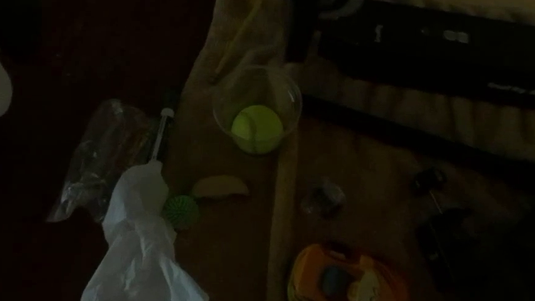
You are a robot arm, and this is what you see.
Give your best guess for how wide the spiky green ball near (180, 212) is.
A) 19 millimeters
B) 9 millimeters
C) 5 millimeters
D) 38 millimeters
D
